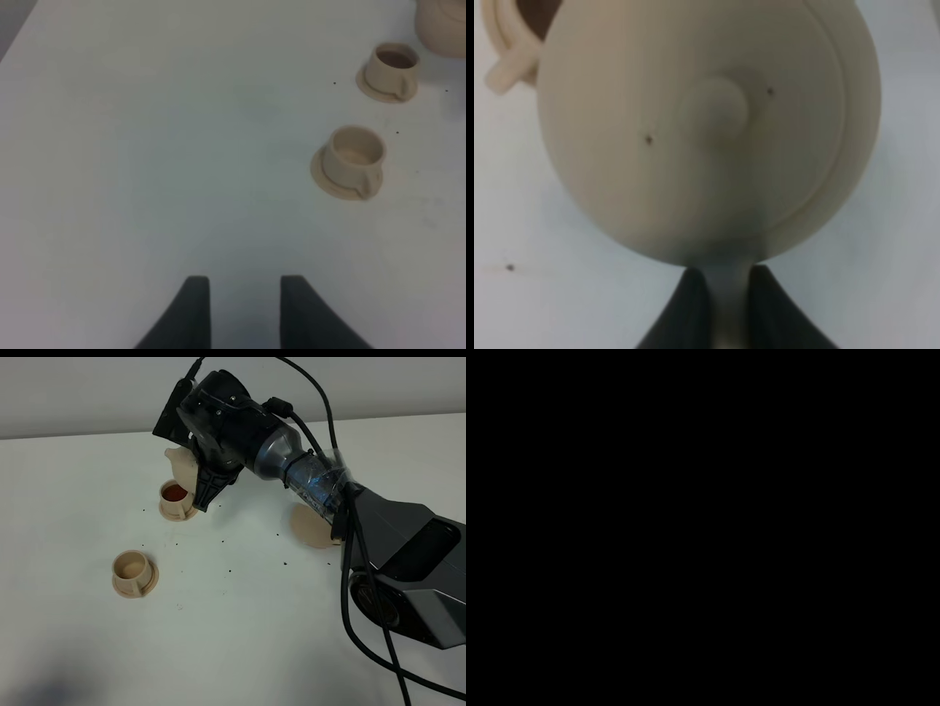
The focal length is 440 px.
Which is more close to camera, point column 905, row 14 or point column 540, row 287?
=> point column 540, row 287
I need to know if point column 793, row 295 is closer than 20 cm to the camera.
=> No
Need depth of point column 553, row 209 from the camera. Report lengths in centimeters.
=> 20.3
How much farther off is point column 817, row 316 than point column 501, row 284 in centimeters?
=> 6.4
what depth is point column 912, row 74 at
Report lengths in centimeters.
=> 26.8
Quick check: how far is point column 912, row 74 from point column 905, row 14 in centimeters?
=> 3.7
